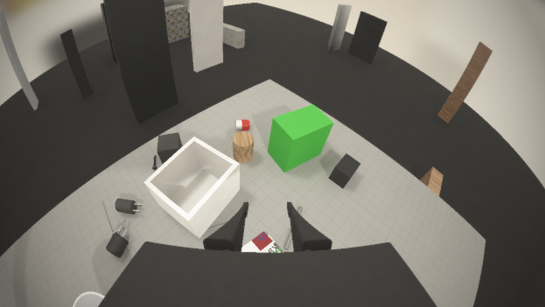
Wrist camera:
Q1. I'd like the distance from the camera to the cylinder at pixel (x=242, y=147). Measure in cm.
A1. 38.4

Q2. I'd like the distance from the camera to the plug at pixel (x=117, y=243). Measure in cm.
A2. 25.2

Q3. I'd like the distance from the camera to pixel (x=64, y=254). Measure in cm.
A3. 22.6

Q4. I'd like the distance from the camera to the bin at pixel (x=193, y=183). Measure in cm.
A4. 37.4

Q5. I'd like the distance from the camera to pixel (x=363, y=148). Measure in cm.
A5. 49.3

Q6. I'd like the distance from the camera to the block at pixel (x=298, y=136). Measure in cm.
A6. 35.3

